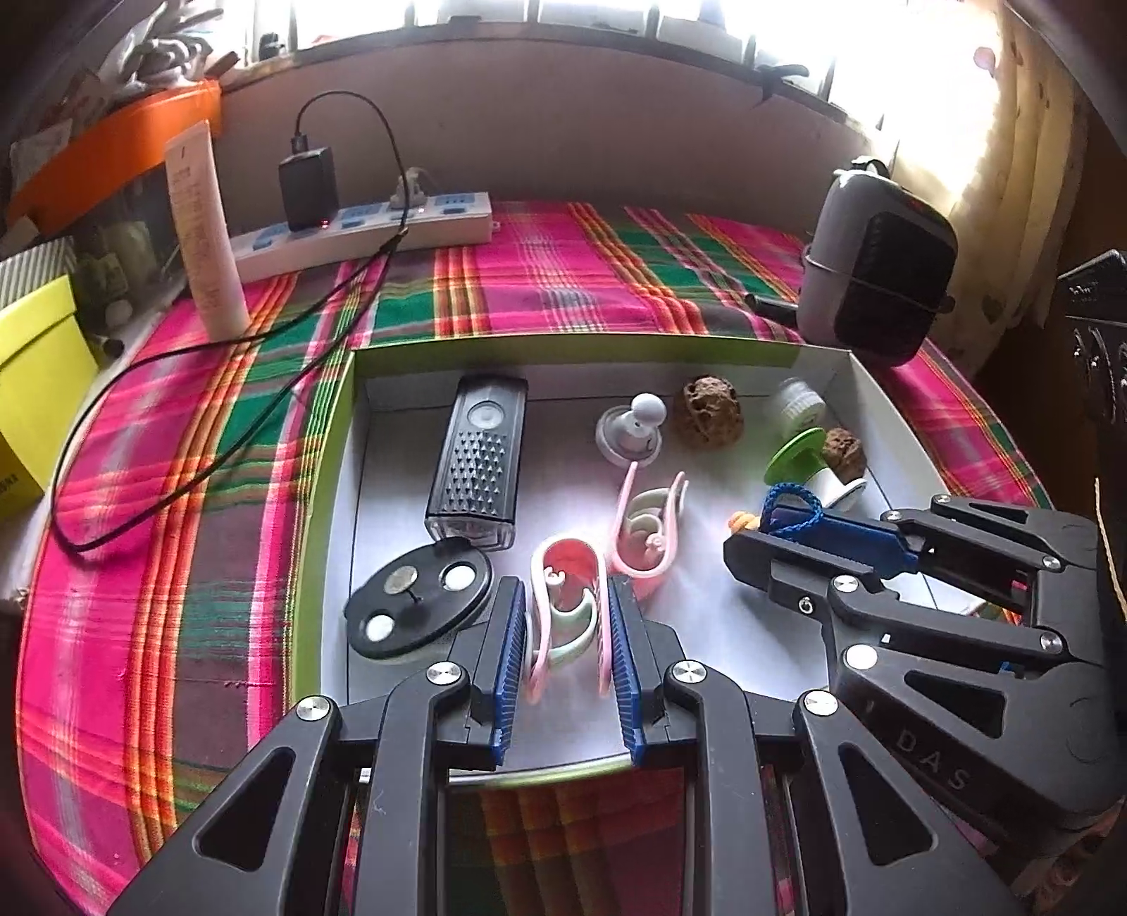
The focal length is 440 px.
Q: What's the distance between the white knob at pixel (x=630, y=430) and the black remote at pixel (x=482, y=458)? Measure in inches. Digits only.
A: 2.1
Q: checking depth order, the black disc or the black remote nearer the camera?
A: black disc
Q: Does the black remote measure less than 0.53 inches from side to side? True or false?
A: False.
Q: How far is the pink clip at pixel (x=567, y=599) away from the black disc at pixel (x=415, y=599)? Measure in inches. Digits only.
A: 1.6
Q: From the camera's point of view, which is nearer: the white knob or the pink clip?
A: pink clip
